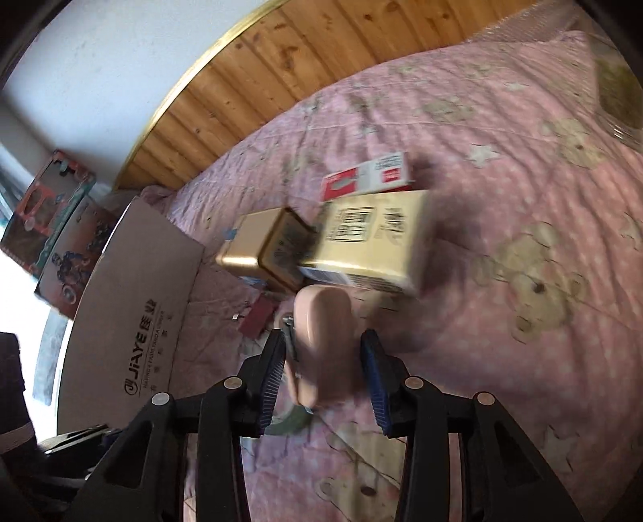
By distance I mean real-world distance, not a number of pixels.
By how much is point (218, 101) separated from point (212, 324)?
0.500 metres

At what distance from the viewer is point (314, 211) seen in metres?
0.208

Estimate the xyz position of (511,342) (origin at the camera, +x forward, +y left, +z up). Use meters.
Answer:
(0.083, -0.085, -0.031)

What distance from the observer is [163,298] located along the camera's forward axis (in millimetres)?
236

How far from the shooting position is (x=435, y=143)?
167 mm

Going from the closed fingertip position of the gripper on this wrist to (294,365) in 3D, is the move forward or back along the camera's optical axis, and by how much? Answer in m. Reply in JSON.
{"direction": "back", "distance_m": 0.018}

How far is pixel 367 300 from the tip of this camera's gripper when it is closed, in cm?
3.4

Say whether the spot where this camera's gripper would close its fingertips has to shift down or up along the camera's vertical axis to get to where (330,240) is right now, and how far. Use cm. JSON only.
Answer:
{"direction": "up", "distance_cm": 5.5}

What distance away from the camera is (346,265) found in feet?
0.420

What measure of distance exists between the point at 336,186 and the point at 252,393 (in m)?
0.153

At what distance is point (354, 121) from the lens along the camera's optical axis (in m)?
0.256

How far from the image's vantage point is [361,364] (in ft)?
0.370

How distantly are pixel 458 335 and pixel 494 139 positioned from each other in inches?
5.99

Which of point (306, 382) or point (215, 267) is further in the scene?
point (215, 267)

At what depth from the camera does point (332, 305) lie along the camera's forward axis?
0.360ft

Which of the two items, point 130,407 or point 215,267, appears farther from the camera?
point 215,267

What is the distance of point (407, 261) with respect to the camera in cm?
10.9

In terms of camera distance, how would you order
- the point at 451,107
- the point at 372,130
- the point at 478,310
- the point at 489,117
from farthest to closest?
the point at 372,130 → the point at 451,107 → the point at 489,117 → the point at 478,310

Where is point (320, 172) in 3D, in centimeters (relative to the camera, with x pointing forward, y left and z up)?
(23.3, 0.0, 10.0)

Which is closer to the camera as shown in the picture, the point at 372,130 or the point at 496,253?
the point at 496,253

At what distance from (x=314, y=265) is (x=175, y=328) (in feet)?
0.656

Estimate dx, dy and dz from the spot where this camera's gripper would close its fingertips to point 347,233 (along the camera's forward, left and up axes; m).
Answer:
(0.006, -0.013, 0.058)

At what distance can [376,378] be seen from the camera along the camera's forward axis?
0.274 ft

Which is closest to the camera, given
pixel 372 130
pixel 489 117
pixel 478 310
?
pixel 478 310

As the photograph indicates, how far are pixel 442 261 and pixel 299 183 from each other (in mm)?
173

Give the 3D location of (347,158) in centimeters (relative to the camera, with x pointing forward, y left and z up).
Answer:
(22.1, -2.5, 11.0)

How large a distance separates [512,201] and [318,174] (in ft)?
0.584
